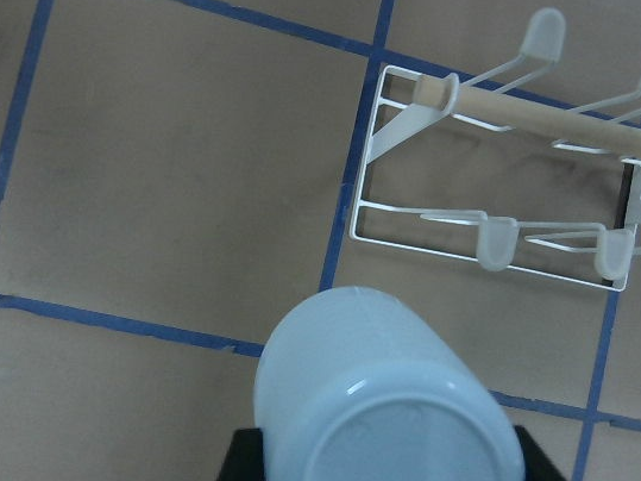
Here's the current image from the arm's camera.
Which is nearer to the camera, would you say: pixel [522, 239] or the rack at [526, 113]? Use a full sentence.
Between pixel [522, 239] and the rack at [526, 113], the one that comes first in depth is the rack at [526, 113].
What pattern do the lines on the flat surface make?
A grid of large squares
What's the distance from my viewpoint to the cup at [382, 443]? Use a full sentence.
Looking through the camera, the cup at [382, 443] is about 13.0 centimetres away.
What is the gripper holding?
A pale, rounded cup-like object
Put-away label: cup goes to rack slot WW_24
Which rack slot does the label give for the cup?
The label gives rack slot WW_24 for the cup.
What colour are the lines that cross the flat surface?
Blue
